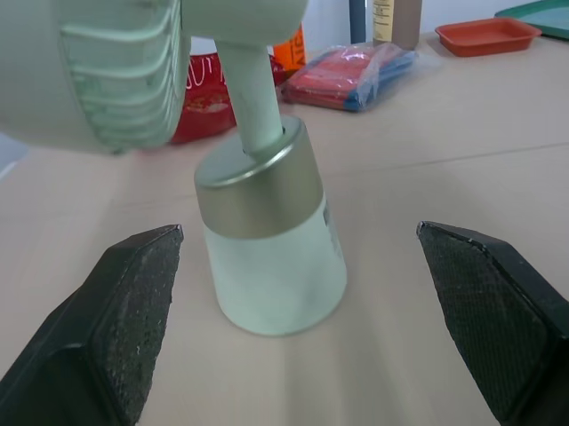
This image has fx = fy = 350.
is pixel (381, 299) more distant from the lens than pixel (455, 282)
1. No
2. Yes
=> 2
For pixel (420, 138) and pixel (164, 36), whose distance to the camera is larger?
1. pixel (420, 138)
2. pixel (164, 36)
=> 1
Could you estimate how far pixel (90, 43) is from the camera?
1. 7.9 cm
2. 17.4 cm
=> 1
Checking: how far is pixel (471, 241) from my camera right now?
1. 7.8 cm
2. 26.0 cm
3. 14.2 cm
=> 1
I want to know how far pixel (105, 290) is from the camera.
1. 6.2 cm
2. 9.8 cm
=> 1
